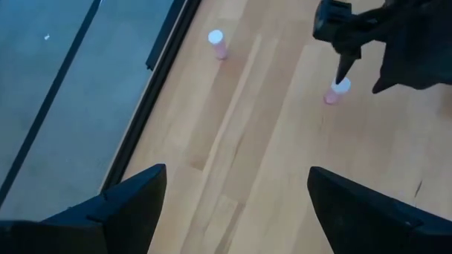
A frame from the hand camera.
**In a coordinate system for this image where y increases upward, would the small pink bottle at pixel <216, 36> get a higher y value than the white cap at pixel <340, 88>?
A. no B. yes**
B

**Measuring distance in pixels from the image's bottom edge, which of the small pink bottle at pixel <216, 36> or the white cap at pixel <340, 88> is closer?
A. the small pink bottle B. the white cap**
B

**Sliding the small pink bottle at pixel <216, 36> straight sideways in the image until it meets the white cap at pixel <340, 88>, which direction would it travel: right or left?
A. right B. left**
A

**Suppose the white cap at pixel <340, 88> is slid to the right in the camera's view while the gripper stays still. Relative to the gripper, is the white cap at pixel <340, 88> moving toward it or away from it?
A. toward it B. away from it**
B

